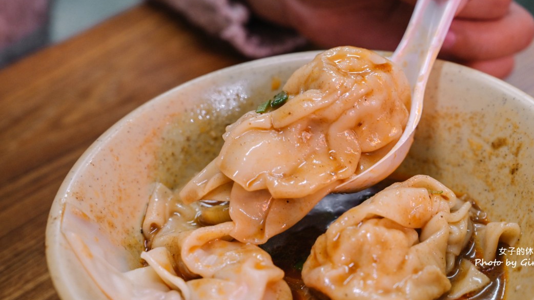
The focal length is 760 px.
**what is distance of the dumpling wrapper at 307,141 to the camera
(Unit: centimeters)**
Roughly 21.3 cm

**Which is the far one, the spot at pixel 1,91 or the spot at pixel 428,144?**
The spot at pixel 1,91

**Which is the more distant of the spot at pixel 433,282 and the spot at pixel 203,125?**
The spot at pixel 203,125

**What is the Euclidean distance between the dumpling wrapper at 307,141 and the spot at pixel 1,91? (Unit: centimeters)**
Roughly 15.3 cm

